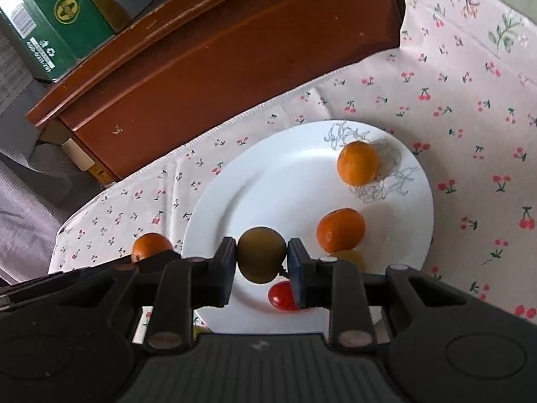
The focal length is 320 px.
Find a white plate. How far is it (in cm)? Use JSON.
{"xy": [284, 184], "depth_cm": 28.2}
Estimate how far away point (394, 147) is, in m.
0.237
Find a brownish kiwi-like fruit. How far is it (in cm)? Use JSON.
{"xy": [260, 246], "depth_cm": 13.6}
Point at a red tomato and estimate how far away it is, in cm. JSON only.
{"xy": [281, 297], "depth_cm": 19.6}
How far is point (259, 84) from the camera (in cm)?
36.5
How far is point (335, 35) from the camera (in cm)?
33.0
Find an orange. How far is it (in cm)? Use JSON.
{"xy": [358, 160], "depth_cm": 22.5}
